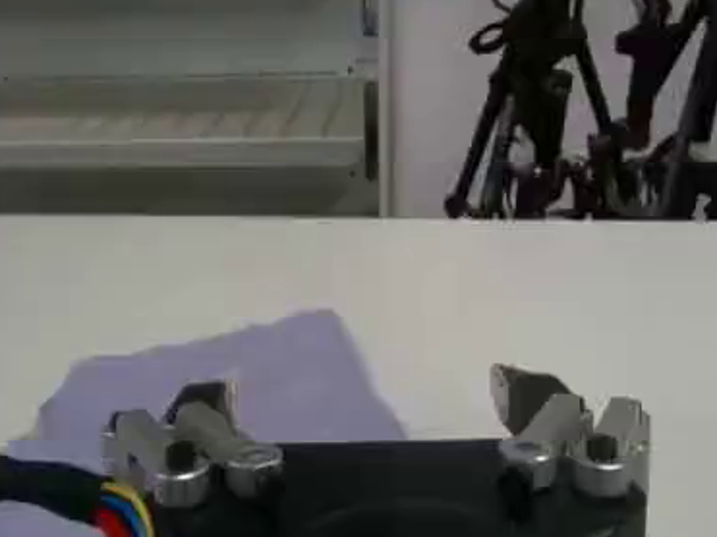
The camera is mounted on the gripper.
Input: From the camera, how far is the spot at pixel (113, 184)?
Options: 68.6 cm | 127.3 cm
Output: 127.3 cm
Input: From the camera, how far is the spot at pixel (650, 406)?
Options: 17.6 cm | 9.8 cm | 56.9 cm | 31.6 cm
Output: 31.6 cm
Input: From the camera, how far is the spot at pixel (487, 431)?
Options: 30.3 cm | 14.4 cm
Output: 30.3 cm
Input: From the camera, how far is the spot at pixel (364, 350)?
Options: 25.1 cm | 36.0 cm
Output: 36.0 cm
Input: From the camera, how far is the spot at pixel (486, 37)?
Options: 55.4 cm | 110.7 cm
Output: 110.7 cm
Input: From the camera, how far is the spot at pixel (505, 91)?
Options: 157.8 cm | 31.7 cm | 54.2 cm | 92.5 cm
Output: 92.5 cm
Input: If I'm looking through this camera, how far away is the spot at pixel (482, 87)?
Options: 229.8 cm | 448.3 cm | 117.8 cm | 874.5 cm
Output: 117.8 cm
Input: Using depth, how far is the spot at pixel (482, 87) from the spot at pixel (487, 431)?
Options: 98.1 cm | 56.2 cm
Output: 98.1 cm
